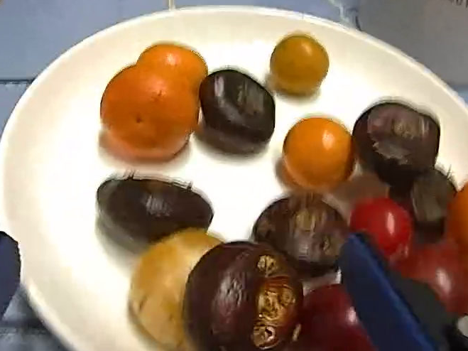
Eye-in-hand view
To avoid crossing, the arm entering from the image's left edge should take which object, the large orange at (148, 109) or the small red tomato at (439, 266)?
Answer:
the large orange
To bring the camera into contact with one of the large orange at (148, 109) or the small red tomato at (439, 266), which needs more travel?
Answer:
the large orange
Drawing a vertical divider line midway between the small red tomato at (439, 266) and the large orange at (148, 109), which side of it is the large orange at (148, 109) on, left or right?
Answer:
left
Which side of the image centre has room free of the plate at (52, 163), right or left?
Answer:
right
